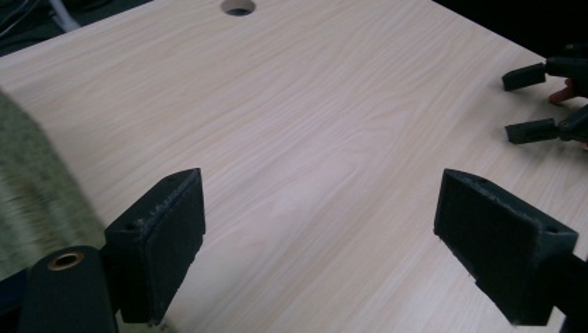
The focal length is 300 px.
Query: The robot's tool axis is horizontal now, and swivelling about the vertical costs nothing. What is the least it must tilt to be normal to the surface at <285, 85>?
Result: 90 degrees
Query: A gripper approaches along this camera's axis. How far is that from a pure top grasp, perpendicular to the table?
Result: 32 degrees
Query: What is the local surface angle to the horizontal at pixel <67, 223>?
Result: 77 degrees
